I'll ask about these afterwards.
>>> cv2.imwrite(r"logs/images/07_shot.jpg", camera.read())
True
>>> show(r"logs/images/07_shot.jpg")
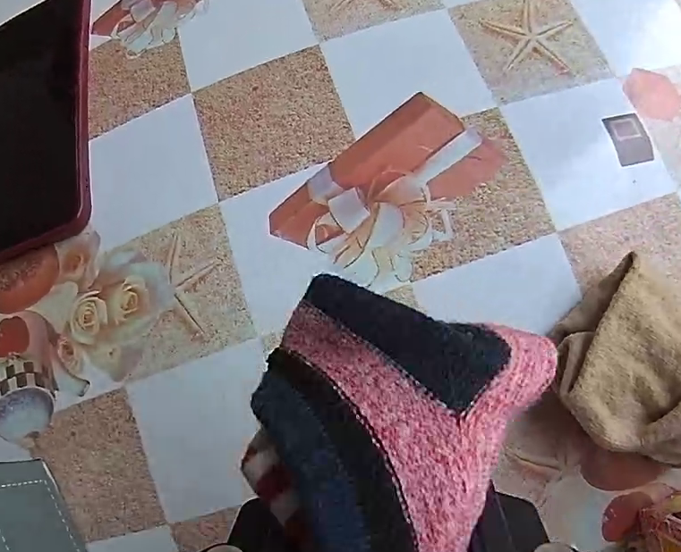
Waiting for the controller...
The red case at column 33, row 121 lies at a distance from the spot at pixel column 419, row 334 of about 26.2 centimeters.
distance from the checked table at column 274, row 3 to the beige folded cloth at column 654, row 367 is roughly 24.7 centimeters
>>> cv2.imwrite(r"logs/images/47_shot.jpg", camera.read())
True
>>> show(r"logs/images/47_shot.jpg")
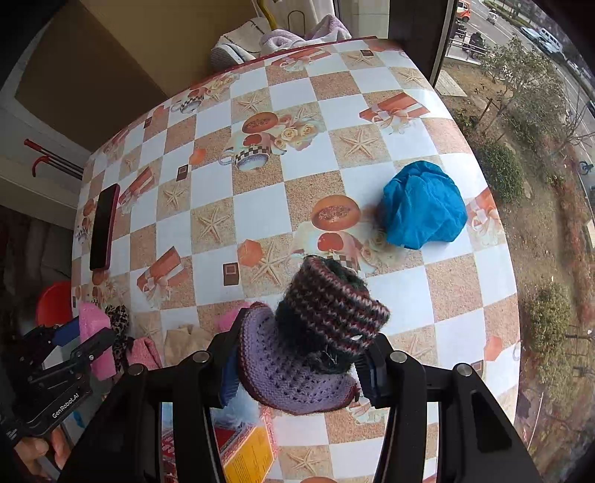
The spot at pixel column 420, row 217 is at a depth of 17.6 centimeters.
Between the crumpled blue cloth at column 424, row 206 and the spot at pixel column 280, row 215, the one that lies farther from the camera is the spot at pixel column 280, row 215.
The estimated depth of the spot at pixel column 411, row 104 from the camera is 24.9 centimeters.
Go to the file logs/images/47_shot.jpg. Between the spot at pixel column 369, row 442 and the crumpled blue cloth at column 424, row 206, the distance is 26.1 centimeters.
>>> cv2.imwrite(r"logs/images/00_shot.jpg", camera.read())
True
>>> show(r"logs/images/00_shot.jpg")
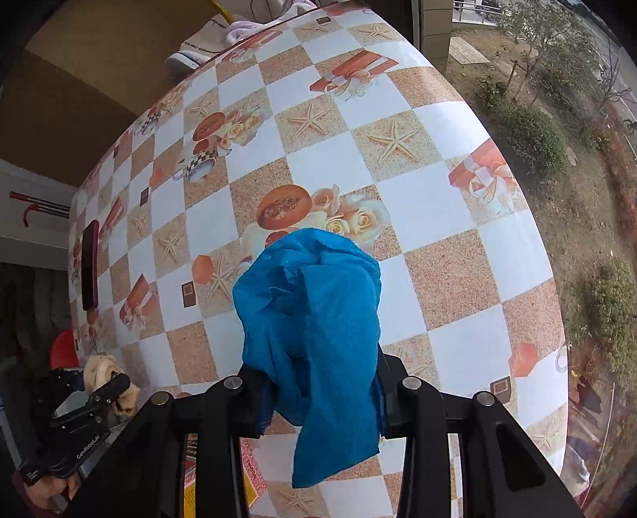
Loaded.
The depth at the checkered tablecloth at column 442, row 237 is 17.9 centimeters.
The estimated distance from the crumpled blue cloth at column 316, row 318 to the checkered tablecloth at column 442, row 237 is 14.5 centimeters.
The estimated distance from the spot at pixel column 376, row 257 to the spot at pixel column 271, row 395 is 13.7 centimeters.
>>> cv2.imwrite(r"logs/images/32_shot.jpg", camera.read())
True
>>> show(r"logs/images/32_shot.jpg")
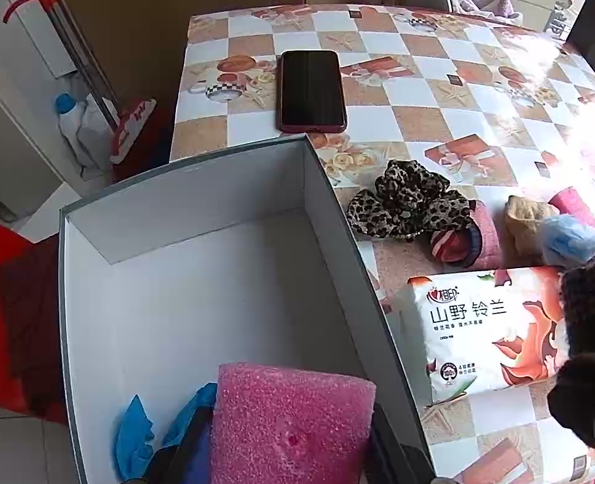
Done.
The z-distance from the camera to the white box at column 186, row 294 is 32.4 centimeters.
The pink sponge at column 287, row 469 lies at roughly 9.3 centimeters from the camera.
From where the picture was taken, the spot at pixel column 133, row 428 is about 23.9 centimeters away.
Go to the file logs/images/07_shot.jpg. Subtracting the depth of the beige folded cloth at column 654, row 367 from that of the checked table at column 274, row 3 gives 8.7 centimeters.
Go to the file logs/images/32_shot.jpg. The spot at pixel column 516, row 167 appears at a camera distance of 40.7 centimeters.
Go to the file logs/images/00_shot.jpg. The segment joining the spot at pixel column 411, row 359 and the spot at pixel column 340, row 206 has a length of 13.7 centimeters.
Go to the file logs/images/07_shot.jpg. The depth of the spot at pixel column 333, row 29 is 25.4 centimeters.
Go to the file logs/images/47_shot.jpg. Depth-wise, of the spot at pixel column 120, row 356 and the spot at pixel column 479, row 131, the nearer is the spot at pixel column 120, row 356.
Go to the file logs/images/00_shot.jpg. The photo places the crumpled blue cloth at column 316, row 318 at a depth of 7.8 centimeters.
